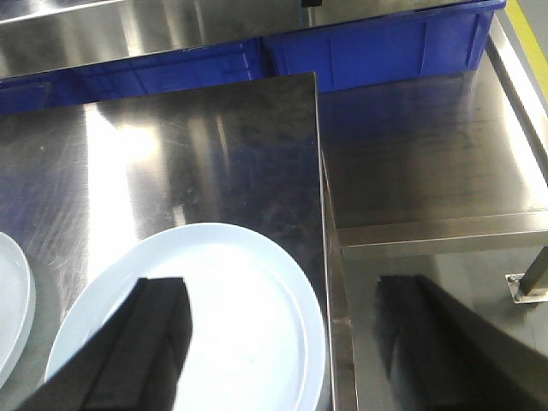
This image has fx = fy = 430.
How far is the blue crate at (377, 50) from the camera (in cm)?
90.4
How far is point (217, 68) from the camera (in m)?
0.87
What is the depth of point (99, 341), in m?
0.09
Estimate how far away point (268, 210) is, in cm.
34.6
